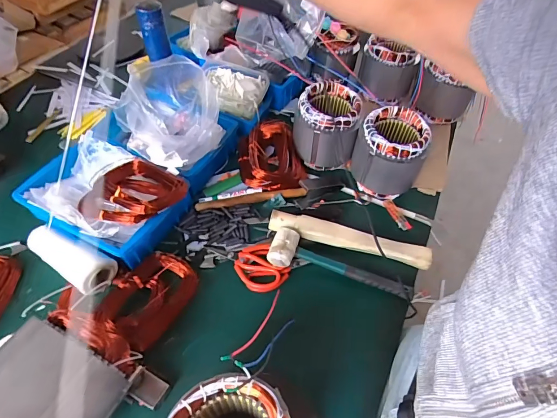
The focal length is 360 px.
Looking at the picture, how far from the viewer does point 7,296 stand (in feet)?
2.234

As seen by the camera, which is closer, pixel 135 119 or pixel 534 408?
pixel 534 408

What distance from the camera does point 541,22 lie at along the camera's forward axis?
9.30 inches

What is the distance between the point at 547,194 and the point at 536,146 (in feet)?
0.117

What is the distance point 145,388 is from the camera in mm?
563

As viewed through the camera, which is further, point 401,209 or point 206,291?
point 401,209

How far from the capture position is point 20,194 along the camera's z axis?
717 millimetres

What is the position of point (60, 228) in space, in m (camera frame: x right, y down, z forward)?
(-0.389, 0.036, 0.669)

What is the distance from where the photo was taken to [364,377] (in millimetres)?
602

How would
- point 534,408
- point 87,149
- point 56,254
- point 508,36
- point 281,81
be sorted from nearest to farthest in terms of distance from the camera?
point 534,408 < point 508,36 < point 56,254 < point 87,149 < point 281,81

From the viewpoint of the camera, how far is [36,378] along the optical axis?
42.6 centimetres

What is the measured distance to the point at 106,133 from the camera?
0.804 m

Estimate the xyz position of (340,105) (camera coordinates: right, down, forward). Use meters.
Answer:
(0.146, -0.241, 0.830)

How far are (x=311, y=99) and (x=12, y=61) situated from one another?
6.793 feet

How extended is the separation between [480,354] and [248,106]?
29.71 inches

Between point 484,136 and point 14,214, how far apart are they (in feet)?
6.115

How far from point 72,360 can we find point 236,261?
322 millimetres

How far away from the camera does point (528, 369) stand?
0.205 metres

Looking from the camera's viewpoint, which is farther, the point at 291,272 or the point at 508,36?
the point at 291,272

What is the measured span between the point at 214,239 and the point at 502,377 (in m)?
0.599

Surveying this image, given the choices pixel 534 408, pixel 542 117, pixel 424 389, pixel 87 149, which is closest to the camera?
pixel 534 408

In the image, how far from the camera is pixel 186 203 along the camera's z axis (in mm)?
793

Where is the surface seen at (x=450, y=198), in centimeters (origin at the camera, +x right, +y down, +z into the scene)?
(87.2, -5.4, 175.3)
